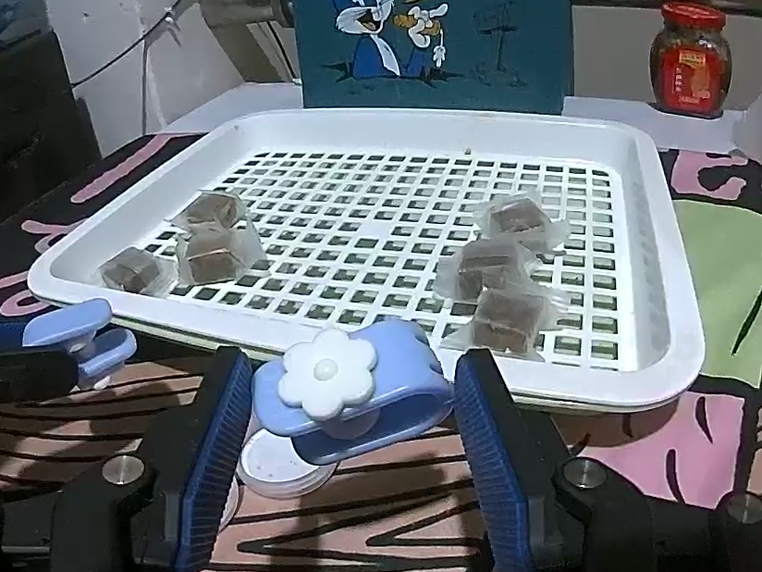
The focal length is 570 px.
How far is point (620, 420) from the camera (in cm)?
18.8
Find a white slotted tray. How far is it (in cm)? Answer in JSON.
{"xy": [357, 197], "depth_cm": 35.7}
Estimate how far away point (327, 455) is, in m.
0.122
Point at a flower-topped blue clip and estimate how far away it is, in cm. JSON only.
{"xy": [368, 389], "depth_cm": 11.1}
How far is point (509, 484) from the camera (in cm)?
7.8
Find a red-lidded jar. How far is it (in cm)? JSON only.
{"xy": [692, 51], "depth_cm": 43.1}
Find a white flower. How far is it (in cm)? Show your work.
Location: (326, 372)
Edge pixels: (280, 398), (375, 351)
Span in the image = √((375 - 280)² + (398 - 351)²) = 106 px
Real span ≈ 2.3 cm
Distance from the camera = focal length · real span / span in the image = 570 · 2.3 / 106 = 12.4 cm
